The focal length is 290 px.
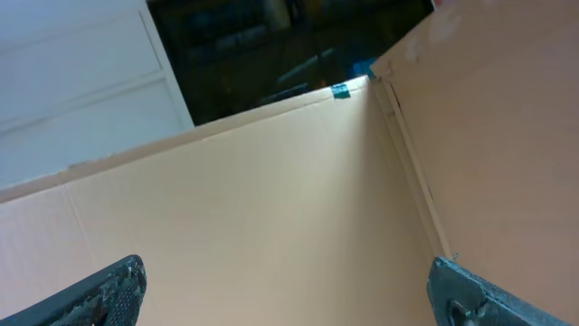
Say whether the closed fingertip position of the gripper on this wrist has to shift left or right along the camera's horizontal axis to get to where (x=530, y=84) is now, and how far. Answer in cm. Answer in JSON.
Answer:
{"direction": "right", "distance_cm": 40.6}

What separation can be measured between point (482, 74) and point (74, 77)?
2.491 meters

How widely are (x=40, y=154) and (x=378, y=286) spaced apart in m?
2.343

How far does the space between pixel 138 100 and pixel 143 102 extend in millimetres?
34

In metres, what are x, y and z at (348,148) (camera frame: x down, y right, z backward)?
(-0.038, 0.177, -0.838)

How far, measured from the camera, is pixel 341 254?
0.793 metres

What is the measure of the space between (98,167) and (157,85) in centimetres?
171.5

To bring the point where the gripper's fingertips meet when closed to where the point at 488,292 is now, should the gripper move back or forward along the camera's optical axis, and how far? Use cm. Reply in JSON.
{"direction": "back", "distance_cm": 2.4}

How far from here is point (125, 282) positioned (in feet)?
0.275

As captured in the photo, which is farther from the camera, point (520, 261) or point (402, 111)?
point (402, 111)

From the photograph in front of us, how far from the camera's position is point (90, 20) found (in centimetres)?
212.8

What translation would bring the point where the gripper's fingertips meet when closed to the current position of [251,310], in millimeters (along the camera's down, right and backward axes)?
(335, -87, -637)

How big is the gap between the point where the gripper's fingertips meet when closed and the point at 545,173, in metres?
0.613

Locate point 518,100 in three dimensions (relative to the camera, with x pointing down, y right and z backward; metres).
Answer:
(-0.107, 0.406, -0.509)

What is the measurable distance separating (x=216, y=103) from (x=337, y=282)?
1828 millimetres

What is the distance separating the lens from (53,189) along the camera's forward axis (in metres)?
0.668

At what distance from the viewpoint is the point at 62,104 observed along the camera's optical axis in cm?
207.1

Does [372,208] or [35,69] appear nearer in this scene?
[372,208]

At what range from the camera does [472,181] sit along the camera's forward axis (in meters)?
0.659

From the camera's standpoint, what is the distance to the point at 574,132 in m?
0.451

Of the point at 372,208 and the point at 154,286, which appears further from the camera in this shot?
the point at 372,208

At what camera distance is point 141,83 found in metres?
2.190

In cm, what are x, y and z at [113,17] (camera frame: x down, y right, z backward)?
(-107.6, -129.0, -216.4)

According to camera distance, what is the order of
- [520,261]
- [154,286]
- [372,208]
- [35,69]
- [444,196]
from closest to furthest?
[520,261]
[154,286]
[444,196]
[372,208]
[35,69]

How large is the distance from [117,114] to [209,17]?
1024 millimetres

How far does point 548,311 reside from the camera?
592 millimetres

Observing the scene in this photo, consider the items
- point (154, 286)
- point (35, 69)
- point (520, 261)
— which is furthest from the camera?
point (35, 69)
